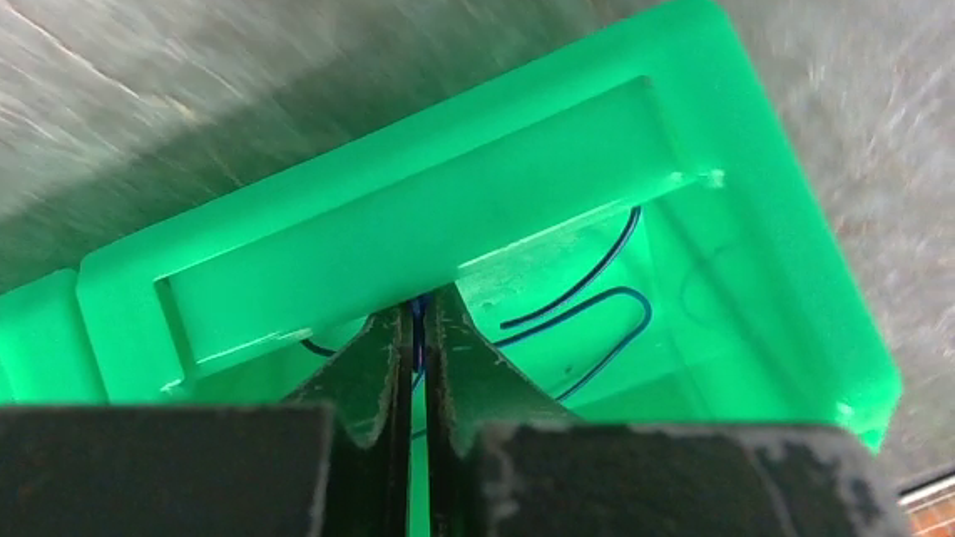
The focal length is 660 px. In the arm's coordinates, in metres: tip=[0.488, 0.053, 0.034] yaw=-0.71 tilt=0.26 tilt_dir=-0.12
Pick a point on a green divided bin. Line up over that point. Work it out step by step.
Green divided bin: pixel (12, 348)
Going straight down, the gripper lands at: (402, 230)
Error right in the picture ≈ -0.086 m
Error up in the picture ≈ 0.003 m
Picture right, in the arm's axes = (cos(yaw), sin(yaw)) = (cos(-0.71), sin(-0.71)) = (0.758, -0.652)
Picture up, in the arm's axes = (-sin(yaw), cos(yaw)) = (0.652, 0.758)
Move = error right × picture right + error up × picture up = -0.086 × (0.758, -0.652) + 0.003 × (0.652, 0.758) = (-0.063, 0.058) m
Goal = tip + move = (0.488, 0.053) + (-0.063, 0.058) = (0.425, 0.111) m
Distance to move = √((-0.063)² + 0.058²) = 0.086 m
Lined up before moving (within 0.02 m)? 0.086 ≥ 0.02, so no
